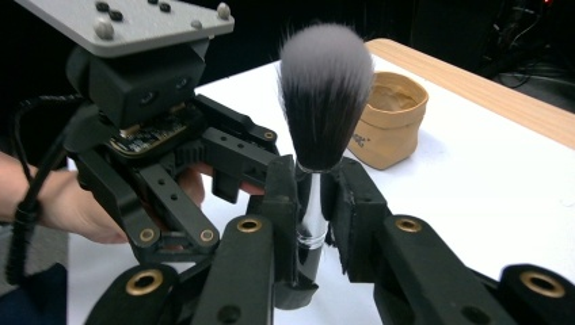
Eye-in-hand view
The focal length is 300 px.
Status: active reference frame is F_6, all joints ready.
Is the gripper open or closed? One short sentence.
The gripper is closed on an object.

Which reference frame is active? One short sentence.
The active reference frame is F_6.

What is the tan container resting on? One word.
Table

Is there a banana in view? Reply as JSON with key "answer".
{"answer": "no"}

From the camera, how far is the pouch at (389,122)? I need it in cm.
26.2

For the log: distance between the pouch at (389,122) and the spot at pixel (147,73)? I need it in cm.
20.3

